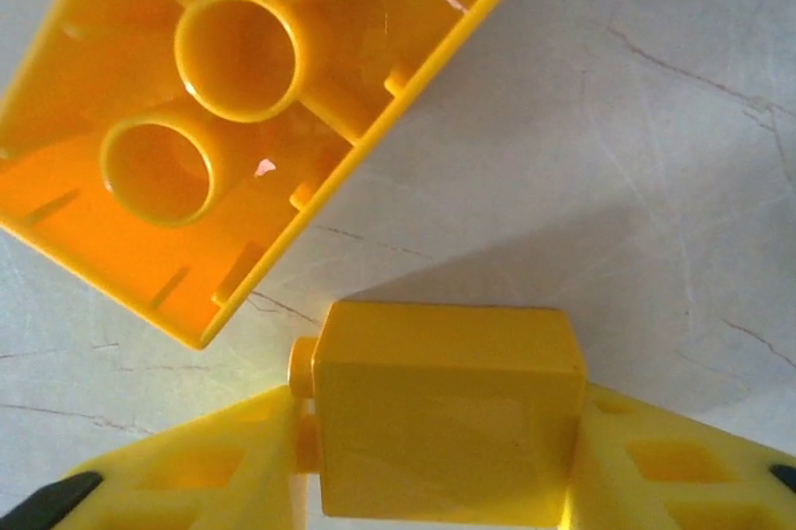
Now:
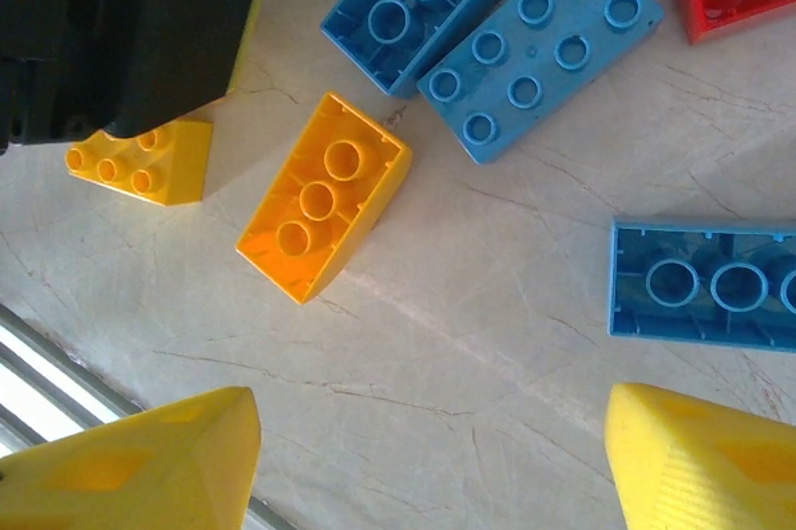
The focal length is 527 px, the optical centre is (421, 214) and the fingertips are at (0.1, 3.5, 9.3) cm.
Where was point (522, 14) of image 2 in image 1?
out of view
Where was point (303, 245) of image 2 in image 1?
[194, 192]
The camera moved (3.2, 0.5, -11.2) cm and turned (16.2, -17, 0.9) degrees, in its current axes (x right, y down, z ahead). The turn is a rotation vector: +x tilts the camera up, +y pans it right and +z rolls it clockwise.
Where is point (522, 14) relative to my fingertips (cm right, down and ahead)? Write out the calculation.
In image 1: out of view, so can't triangulate
Depth by eye ≈ 14.1 cm
Right of the camera = (x - centre x) · depth / focal length = (522 - 421) · 14.1 / 527 = 2.7 cm
Down from the camera = (y - centre y) · depth / focal length = (14 - 214) · 14.1 / 527 = -5.4 cm
Offset = (right, down, depth) - fingertips = (2.7, -5.4, 14.1) - (0.1, 3.5, 9.3) = (2.6, -8.9, 4.8) cm
Would the fingertips close on that exact spot? no
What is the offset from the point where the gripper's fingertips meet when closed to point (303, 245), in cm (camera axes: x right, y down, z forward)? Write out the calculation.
In image 1: (194, 192)
Lens distortion: small
Corrected for the turn = (194, 192) rotated by (-16.2, 17, -0.9) degrees = (361, 343)
Disparity in y = 343 - 245 = 98 px
Pixels from centre = 343 - 214 = 129 px
Depth = (focal length · move down - pixels from centre · move ahead) / disparity = (527 · 0.5 - 129 · (-11.2)) / 98 = (263.5 - (-1444.8)) / 98 = 1708.3 / 98 = 17.4 cm
Right of the camera = (x - centre x) · depth / focal length = (303 - 421) · 17.4 / 527 = -3.9 cm
Down from the camera = (y - centre y) · depth / focal length = (245 - 214) · 17.4 / 527 = 1.0 cm
Offset = (right, down, depth) - fingertips = (-3.9, 1.0, 17.4) - (0.1, 3.5, 9.3) = (-4.0, -2.5, 8.1) cm
Would the fingertips close on that exact spot? no
